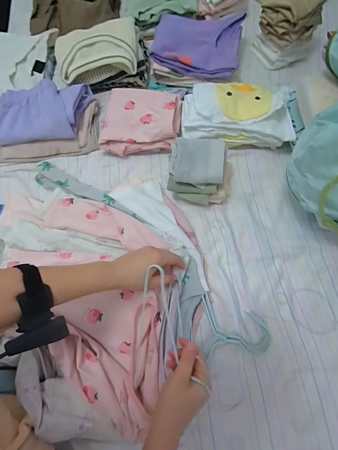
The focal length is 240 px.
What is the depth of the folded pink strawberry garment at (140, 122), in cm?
57.0
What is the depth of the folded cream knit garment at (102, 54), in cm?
58.2
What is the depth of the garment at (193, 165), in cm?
46.7
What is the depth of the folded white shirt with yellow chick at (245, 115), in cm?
54.0
